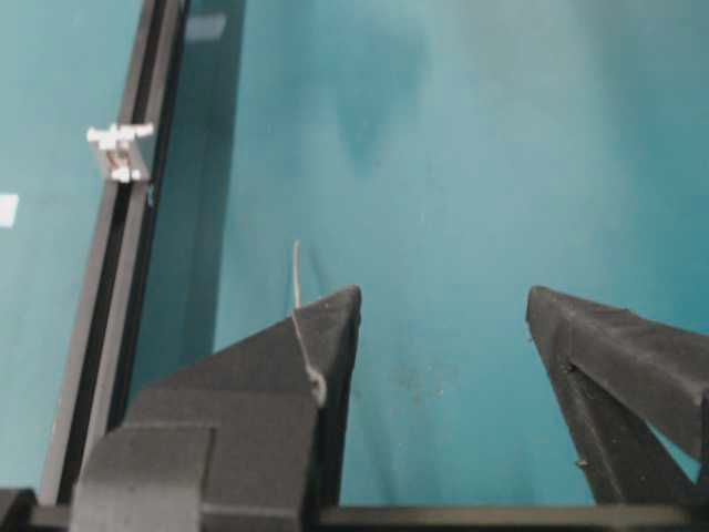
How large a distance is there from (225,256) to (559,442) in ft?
0.55

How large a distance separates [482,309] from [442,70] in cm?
15.1

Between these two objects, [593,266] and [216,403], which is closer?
[216,403]

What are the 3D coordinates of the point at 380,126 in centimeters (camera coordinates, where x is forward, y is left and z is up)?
(37.7, -1.6, 7.8)

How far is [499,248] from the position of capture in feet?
1.11

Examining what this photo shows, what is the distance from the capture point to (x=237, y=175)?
359 mm

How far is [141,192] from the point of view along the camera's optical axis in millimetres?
307

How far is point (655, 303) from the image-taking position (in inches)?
12.85

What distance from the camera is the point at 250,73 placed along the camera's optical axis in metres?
0.40

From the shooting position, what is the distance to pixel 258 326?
316 mm

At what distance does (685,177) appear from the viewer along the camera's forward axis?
36.3 centimetres

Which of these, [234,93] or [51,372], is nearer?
[51,372]

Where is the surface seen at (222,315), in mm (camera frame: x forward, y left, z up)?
(319, 57, -17)

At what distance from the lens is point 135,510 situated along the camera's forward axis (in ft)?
0.22

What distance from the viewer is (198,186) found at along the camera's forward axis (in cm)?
35.5

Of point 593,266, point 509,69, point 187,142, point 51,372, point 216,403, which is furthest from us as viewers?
point 509,69

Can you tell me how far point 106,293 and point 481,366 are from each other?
158 mm

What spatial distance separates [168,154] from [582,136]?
0.21 m

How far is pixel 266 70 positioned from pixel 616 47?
20.0cm

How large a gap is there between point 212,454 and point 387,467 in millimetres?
222

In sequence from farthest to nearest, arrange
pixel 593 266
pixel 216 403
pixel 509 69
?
pixel 509 69
pixel 593 266
pixel 216 403

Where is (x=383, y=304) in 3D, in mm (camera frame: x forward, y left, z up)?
(323, -15, -13)

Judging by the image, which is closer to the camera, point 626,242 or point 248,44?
point 626,242
